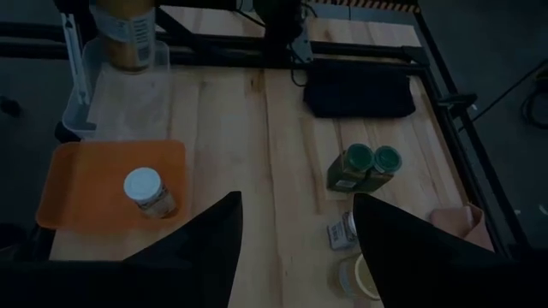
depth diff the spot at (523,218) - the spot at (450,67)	-55.9 cm
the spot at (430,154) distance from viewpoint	58.4 cm
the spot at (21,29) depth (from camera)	54.3 cm
